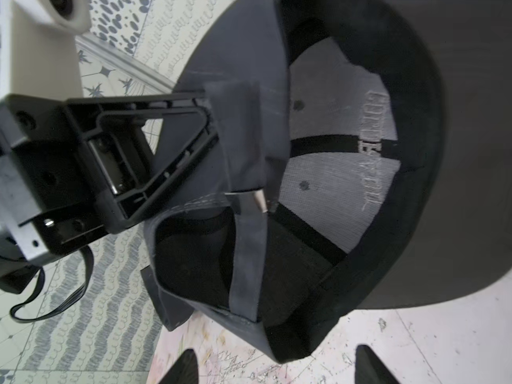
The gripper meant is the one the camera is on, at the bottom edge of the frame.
tool-frame move to the small clasp seen at (260, 201) ... left by 7mm, up by 34mm, forward by 54mm
gripper move toward the flat woven strap seen at (246, 258) ... left by 15mm, up by 2mm, forward by 55mm
